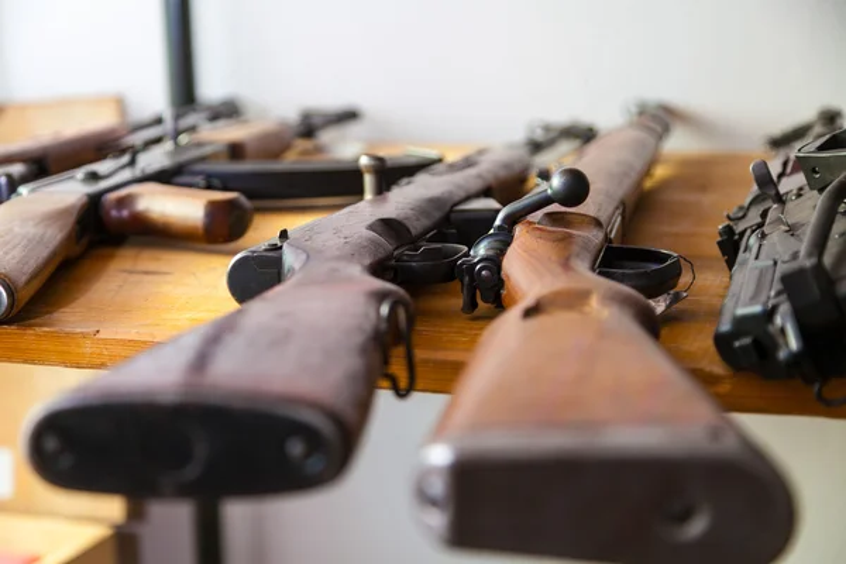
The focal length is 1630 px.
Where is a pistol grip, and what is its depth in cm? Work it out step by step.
Pixel: (176, 213)
Edges: (100, 207), (251, 217)
Size in pixels = √((251 - 100)² + (217 - 207)²) = 151 px
Real size ≈ 10.4 cm
Depth = focal length · real size / size in pixels = 1630 · 10.4 / 151 = 112.3 cm
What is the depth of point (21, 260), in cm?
98.7
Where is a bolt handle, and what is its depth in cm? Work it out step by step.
Pixel: (501, 236)
Edges: (461, 310), (575, 168)
Size in pixels = √((575 - 461)² + (310 - 168)²) = 182 px
Real size ≈ 10.3 cm
Depth = focal length · real size / size in pixels = 1630 · 10.3 / 182 = 92.2 cm
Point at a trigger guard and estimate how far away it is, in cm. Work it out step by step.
Pixel: (640, 268)
Edges: (599, 260), (680, 277)
Size in pixels = √((680 - 599)² + (277 - 260)²) = 83 px
Real size ≈ 4.4 cm
Depth = focal length · real size / size in pixels = 1630 · 4.4 / 83 = 86.4 cm
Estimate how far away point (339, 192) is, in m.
1.281
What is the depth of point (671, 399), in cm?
63.0
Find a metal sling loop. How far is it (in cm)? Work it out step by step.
Pixel: (405, 340)
Edges: (392, 296), (405, 396)
Size in pixels = √((405 - 392)² + (396 - 296)²) = 101 px
Real size ≈ 4.8 cm
Depth = focal length · real size / size in pixels = 1630 · 4.8 / 101 = 77.5 cm
